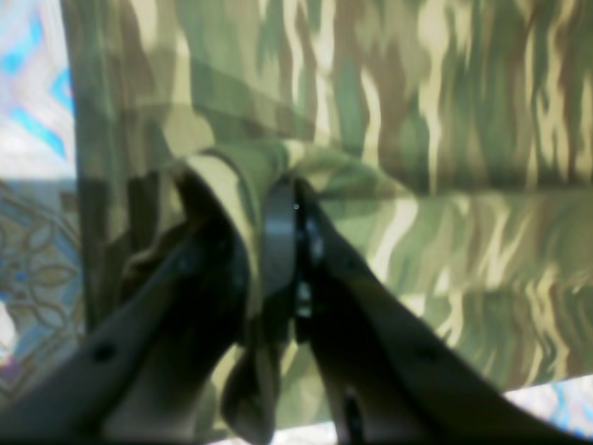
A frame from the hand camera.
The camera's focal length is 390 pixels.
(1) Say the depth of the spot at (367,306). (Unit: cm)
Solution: about 7.5 cm
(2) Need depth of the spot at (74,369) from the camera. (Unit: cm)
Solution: about 5.9 cm
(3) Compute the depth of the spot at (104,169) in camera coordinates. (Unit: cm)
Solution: about 13.7 cm
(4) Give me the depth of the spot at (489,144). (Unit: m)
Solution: about 0.197 m
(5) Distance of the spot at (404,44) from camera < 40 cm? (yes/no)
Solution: yes
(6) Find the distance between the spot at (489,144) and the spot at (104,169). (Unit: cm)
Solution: about 17.5 cm
